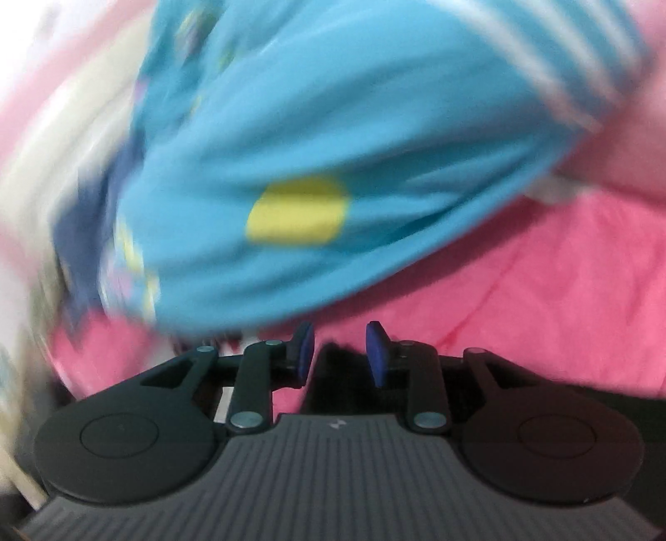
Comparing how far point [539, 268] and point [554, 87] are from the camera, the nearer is point [554, 87].
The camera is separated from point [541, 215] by twenty-one centimetres.
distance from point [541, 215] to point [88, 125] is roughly eighty-nine centimetres
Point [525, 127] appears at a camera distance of thirteen centimetres.
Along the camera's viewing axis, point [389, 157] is fifteen centimetres out.
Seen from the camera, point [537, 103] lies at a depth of twelve centimetres.
